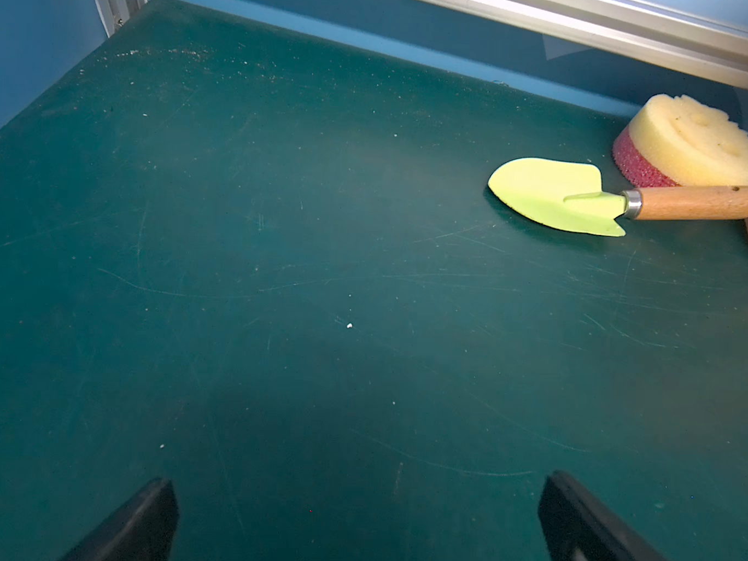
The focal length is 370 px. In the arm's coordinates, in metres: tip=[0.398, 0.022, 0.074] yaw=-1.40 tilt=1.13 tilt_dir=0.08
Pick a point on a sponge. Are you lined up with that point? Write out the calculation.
Sponge: pixel (692, 144)
Spot straight below the gripper: (329, 514)
Offset right in the image ≈ 0.264 m
Offset up in the image ≈ 0.227 m
Image right, in the arm's axes = (cos(yaw), sin(yaw)) = (cos(-1.40), sin(-1.40)) = (0.170, -0.985)
Image up, in the arm's axes = (-sin(yaw), cos(yaw)) = (0.985, 0.170)
Move = offset right × image right + offset up × image up = 0.264 × (0.170, -0.985) + 0.227 × (0.985, 0.170) = (0.268, -0.221) m
New position = tip + move = (0.398, 0.022) + (0.268, -0.221) = (0.666, -0.199) m
Length of the move = √(0.268² + (-0.221)²) = 0.347 m
Lined up (within 0.02 m)? 0.347 ≥ 0.02, so no
